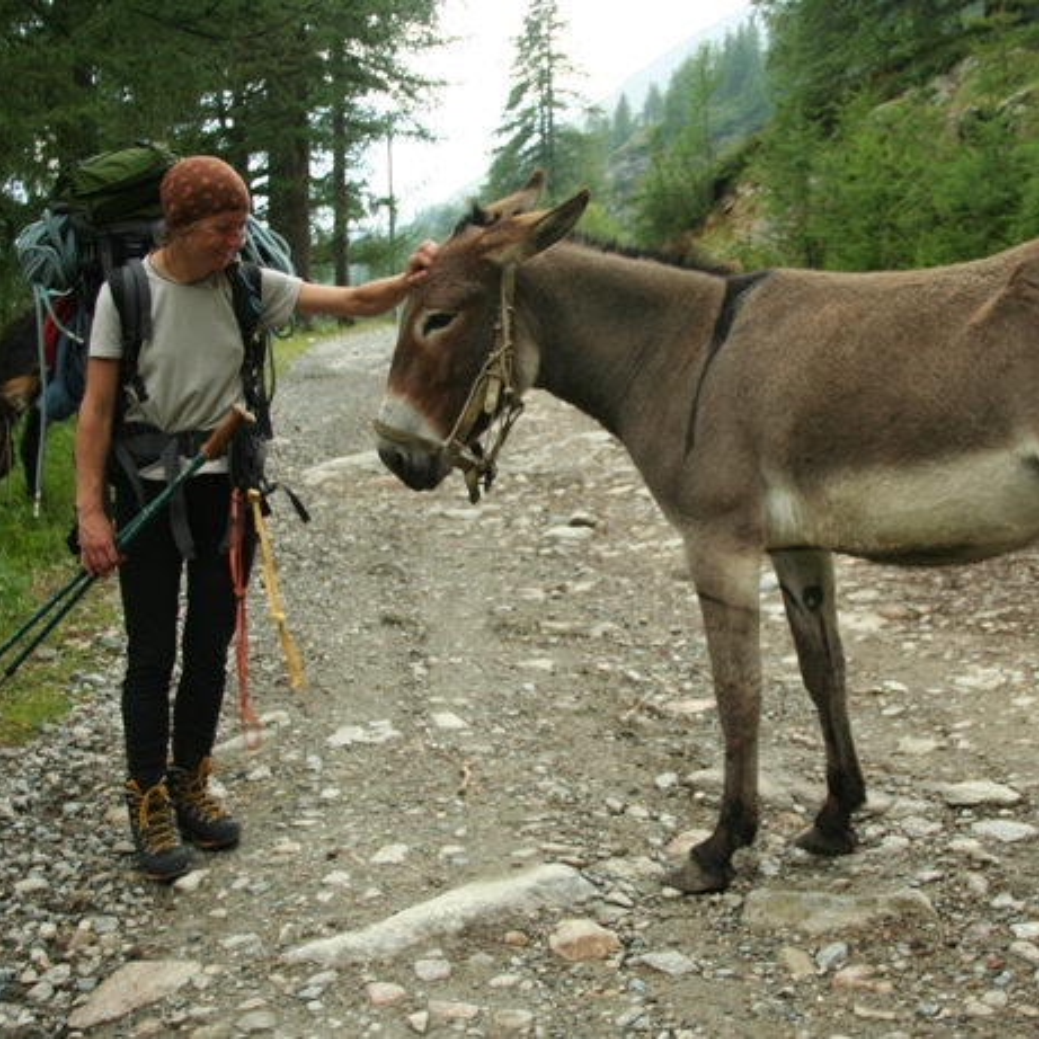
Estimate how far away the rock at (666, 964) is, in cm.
375.4
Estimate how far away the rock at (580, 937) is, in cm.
383.8
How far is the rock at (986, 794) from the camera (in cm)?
488.7
